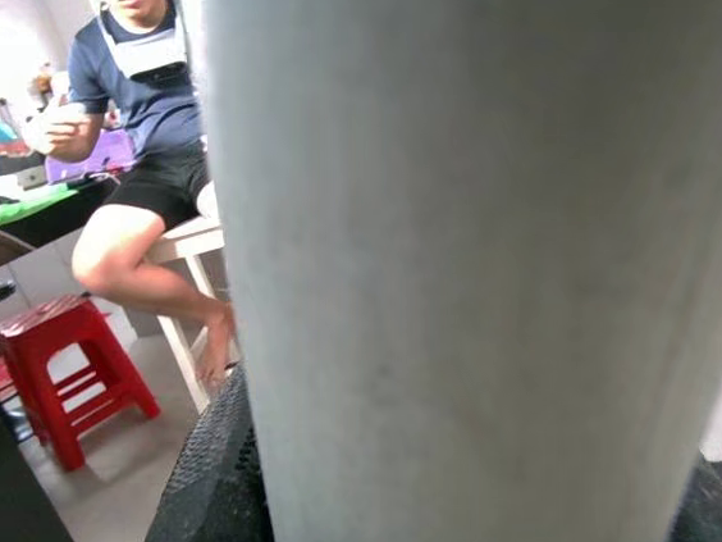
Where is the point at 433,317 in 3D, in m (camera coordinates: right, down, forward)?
(0.007, 0.004, 0.050)

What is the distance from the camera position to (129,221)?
0.985m

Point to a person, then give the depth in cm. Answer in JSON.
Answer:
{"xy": [140, 118], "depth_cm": 111.0}

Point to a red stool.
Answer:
(71, 349)

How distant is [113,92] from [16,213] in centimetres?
33.5

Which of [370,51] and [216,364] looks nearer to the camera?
[370,51]

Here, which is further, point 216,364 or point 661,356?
point 216,364

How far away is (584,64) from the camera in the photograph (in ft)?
0.131

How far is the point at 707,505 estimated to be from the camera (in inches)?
2.59

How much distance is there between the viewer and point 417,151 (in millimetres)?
44

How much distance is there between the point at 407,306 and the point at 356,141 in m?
0.016

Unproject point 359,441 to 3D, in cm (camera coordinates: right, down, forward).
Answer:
(0.0, 1.8, 5.8)

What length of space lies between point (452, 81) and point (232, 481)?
53mm

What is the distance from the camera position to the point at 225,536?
0.062 m

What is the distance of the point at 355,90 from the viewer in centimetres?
4.3

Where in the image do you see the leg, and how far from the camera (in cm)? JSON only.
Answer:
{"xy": [474, 259], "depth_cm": 4.7}

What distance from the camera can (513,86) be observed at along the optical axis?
0.135 ft

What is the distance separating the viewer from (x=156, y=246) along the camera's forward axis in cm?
102.3
